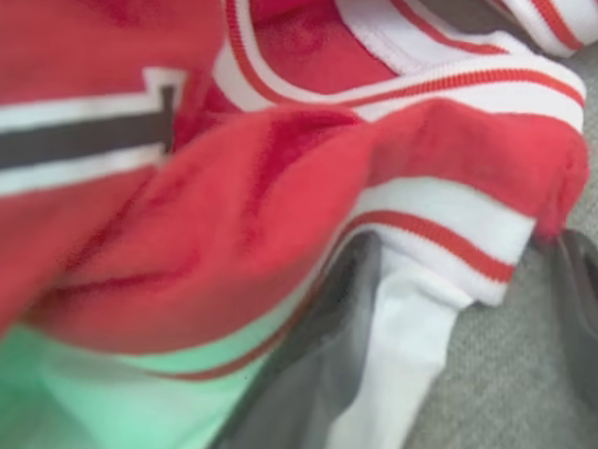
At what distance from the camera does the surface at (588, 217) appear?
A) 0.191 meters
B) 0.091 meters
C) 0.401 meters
B) 0.091 meters
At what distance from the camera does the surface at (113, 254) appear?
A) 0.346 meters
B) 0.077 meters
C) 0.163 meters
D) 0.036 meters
B) 0.077 meters
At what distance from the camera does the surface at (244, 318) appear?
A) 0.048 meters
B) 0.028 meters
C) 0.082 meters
C) 0.082 meters
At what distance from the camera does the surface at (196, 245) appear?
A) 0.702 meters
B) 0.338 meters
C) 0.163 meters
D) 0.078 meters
D) 0.078 meters
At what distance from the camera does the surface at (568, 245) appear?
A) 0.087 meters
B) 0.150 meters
A) 0.087 meters
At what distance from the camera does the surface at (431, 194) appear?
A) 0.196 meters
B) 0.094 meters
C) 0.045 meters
B) 0.094 meters
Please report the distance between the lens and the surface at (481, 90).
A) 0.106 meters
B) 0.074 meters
A) 0.106 meters
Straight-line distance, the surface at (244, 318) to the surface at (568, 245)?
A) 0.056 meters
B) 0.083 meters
A) 0.056 meters
